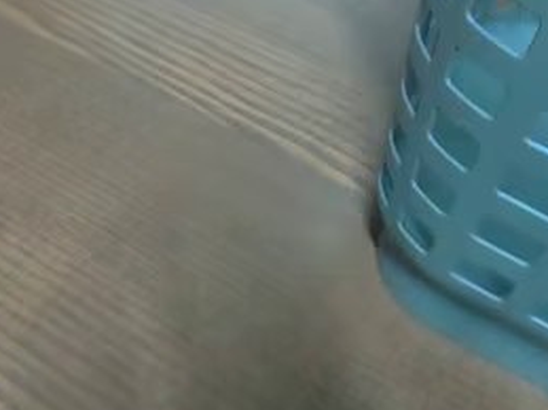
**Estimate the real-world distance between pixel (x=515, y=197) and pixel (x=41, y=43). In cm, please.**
25.8 centimeters

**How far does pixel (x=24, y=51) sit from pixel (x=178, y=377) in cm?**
19.8 centimeters

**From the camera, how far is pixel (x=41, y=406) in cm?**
23.2 centimeters

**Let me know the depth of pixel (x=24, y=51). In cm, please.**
35.3 centimeters

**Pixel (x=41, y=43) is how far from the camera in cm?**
36.1 centimeters

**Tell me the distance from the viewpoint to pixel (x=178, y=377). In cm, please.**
24.9 centimeters

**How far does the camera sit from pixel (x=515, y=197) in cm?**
22.2 centimeters

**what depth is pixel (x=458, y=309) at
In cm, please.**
27.5 centimeters

